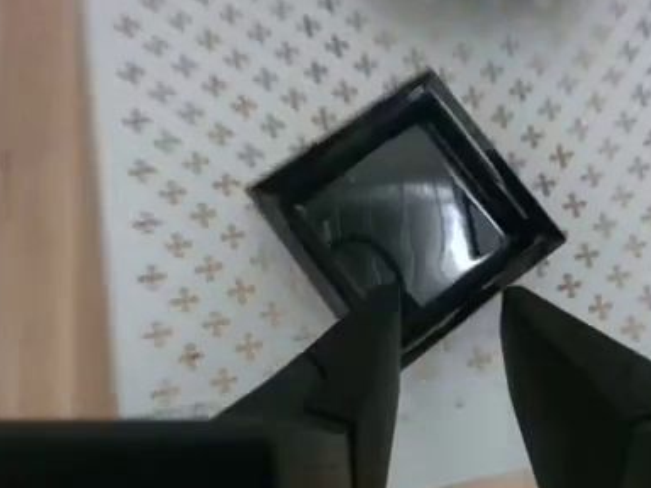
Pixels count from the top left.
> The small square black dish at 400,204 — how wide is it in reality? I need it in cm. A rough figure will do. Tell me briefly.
6 cm wide.
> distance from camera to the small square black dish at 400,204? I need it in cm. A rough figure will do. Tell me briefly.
About 16 cm.
